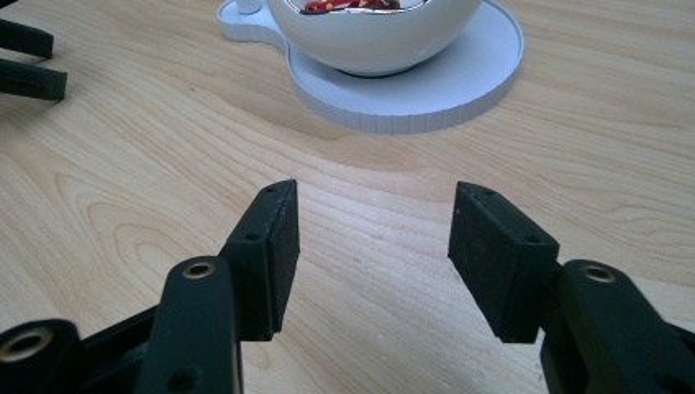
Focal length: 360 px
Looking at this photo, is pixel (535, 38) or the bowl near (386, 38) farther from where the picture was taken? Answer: pixel (535, 38)
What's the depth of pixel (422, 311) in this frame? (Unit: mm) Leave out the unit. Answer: 158
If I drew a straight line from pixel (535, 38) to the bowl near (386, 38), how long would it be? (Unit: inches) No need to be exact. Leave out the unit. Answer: 6
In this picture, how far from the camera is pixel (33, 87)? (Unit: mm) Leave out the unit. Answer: 266
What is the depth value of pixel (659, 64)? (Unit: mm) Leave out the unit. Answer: 234
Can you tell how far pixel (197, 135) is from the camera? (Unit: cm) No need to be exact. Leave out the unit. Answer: 24
